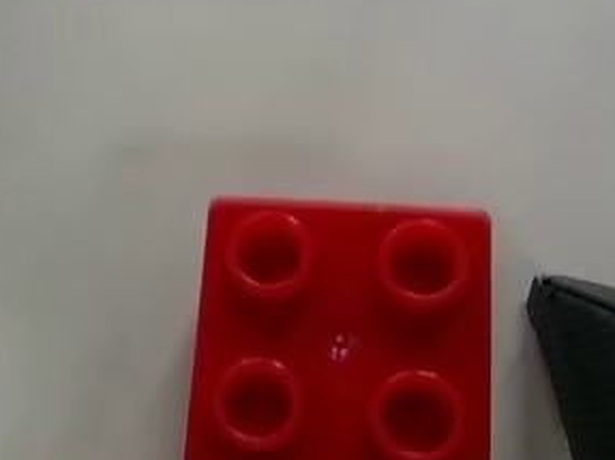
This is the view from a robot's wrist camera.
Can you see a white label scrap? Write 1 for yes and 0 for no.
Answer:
0
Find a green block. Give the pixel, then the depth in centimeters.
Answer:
No green block in view, so I can't say.
